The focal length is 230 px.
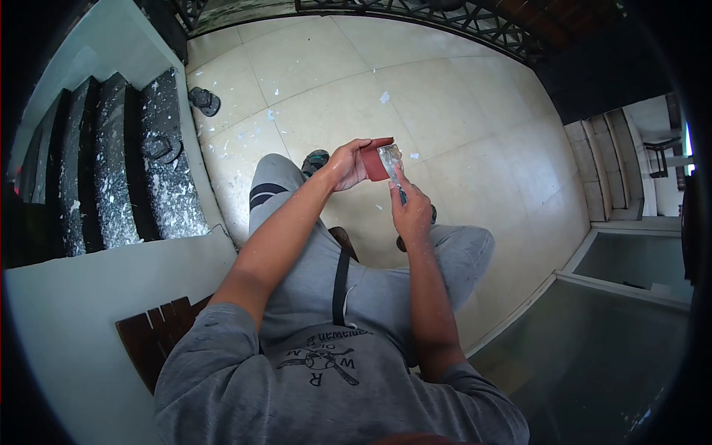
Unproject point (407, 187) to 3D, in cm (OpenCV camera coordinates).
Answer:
(11.6, -8.5, 46.6)

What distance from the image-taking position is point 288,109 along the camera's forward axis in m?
1.02

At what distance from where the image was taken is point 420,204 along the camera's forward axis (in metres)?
0.45

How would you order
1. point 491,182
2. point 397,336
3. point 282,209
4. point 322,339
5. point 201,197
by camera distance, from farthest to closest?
point 491,182, point 201,197, point 397,336, point 282,209, point 322,339

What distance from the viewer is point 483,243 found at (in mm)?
497

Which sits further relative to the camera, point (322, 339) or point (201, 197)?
point (201, 197)

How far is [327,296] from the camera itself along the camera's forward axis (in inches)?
18.33

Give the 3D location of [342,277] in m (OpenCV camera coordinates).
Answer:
(-0.021, 0.104, 0.474)

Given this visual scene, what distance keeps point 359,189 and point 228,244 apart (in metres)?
0.68

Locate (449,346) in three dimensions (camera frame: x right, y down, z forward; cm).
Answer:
(18.8, 23.1, 37.2)

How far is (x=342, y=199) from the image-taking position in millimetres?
1082

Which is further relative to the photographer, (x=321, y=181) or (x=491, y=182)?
(x=491, y=182)

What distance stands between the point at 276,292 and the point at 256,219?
0.542 feet

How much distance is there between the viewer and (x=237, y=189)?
1.01 m

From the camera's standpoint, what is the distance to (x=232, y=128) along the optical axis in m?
1.00

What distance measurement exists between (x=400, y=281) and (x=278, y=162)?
1.267ft

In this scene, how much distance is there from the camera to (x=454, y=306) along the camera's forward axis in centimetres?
48.8

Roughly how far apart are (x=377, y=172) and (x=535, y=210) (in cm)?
141.4

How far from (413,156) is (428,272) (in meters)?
0.80

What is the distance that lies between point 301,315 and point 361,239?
0.62 metres

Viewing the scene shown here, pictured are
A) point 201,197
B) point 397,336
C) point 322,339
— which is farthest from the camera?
point 201,197

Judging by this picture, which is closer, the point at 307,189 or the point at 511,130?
the point at 307,189

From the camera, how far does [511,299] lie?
45.87 inches
